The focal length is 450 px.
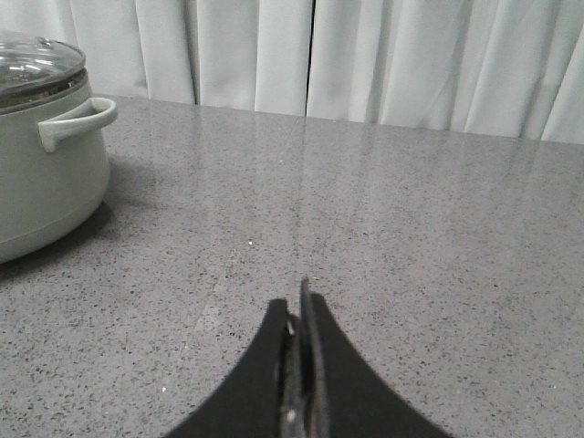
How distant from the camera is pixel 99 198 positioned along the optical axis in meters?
0.440

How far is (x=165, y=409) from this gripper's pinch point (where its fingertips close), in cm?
19.8

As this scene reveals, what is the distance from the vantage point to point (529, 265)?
42.6cm

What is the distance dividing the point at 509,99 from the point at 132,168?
573 mm

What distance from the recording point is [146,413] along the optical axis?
0.271 metres

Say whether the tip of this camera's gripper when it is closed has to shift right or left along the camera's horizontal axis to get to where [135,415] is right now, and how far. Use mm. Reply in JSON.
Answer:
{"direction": "left", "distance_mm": 94}

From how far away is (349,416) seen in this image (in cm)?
6.5

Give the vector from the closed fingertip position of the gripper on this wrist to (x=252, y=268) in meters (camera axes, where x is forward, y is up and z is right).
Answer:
(0.282, -0.022, -0.036)

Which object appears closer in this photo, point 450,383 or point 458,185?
point 450,383

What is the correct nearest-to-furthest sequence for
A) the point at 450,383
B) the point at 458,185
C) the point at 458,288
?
1. the point at 450,383
2. the point at 458,288
3. the point at 458,185

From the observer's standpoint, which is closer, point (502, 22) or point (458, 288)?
point (458, 288)

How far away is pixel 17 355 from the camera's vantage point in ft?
0.996

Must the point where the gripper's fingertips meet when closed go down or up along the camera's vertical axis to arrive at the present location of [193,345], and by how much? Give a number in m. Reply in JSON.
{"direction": "down", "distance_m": 0.065}

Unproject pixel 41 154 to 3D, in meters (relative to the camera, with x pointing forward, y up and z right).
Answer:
(0.353, 0.042, -0.193)

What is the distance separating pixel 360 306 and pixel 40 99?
296mm

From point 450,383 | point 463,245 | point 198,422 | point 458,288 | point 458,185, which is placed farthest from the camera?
point 458,185

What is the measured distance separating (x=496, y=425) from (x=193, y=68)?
0.705 m

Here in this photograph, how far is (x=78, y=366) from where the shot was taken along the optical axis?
0.298m

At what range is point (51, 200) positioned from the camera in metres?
0.374

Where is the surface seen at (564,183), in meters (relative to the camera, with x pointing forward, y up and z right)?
(0.593, 0.032, 0.360)

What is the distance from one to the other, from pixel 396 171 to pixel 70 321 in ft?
1.392

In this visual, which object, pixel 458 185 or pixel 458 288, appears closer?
pixel 458 288

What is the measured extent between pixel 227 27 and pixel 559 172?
544mm

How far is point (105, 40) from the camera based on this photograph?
2.547 ft

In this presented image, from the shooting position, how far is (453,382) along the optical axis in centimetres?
30.3

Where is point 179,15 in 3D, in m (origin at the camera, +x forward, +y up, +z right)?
(0.739, 0.314, -0.179)

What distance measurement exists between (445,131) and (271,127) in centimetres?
28.9
